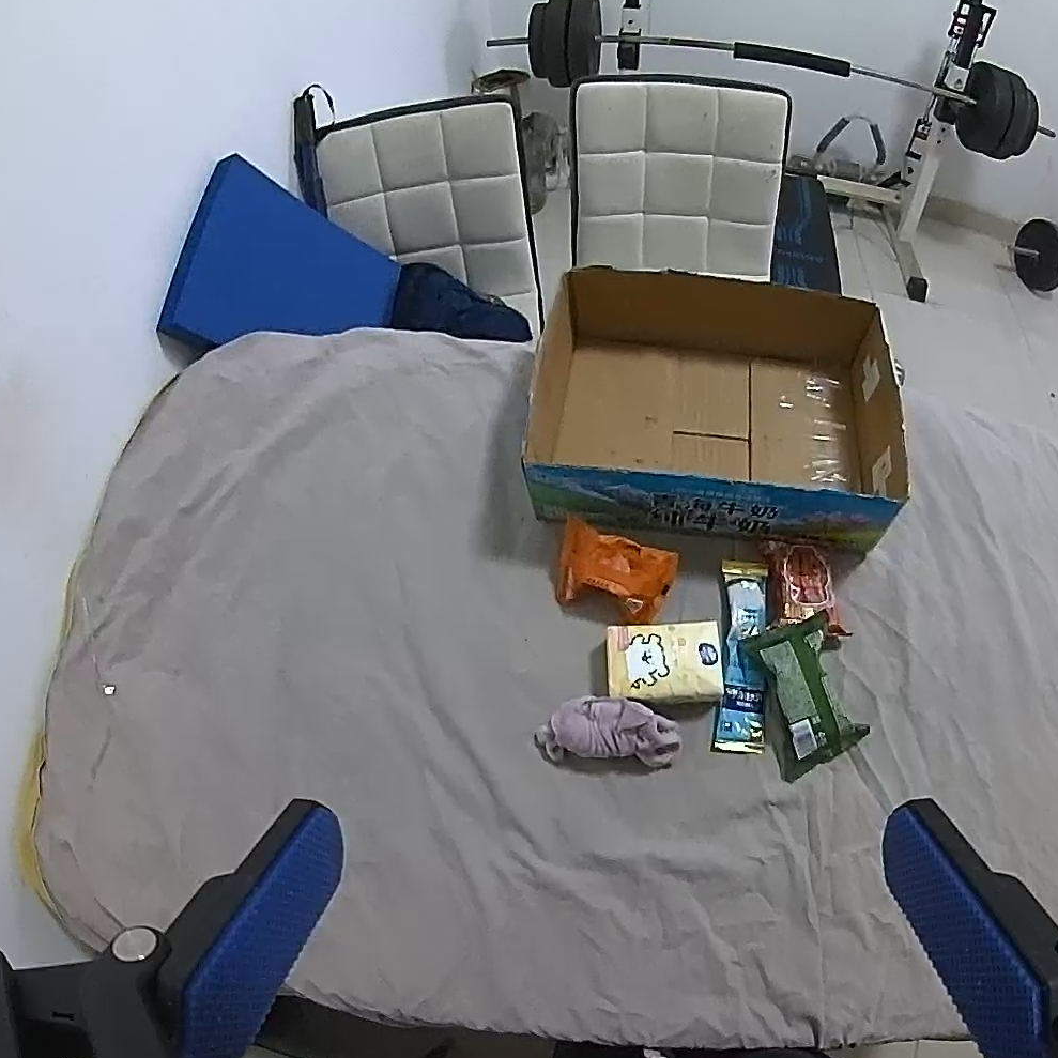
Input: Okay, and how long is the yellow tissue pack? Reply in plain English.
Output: The real-world length of the yellow tissue pack comes to approximately 9 cm.
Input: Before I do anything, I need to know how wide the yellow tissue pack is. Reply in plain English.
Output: The real width of the yellow tissue pack is roughly 6 cm.
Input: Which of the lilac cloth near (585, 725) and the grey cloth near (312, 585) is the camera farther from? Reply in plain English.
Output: Of the lilac cloth near (585, 725) and the grey cloth near (312, 585), the more remote from the camera is the grey cloth.
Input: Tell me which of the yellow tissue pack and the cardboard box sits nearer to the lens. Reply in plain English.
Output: In the depth comparison of the yellow tissue pack and the cardboard box, the closer one is the yellow tissue pack.
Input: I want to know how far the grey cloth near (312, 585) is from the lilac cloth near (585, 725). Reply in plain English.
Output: As the crow flies, the grey cloth near (312, 585) to the lilac cloth near (585, 725) is 28 cm.
